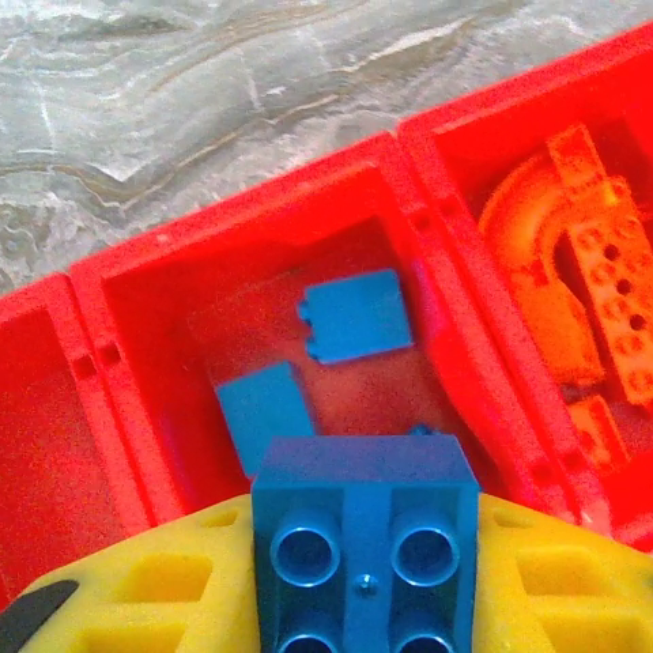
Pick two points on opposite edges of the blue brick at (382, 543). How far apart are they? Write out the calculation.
Physical size ≈ 3.1 cm
Endpoints: (255, 543), (476, 543)
Size in the image = 476 − 255 = 221 px
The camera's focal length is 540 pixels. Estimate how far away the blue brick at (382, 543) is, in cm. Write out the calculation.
Depth = focal length × physical size / size in the image = 540 × 3.1 / 221 = 7.6 cm
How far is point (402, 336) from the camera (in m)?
0.216
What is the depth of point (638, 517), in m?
0.194
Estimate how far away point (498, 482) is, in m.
0.211
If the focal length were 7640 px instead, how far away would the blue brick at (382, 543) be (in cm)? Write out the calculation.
Depth = focal length × physical size / size in the image = 7640 × 3.1 / 221 = 107.2 cm
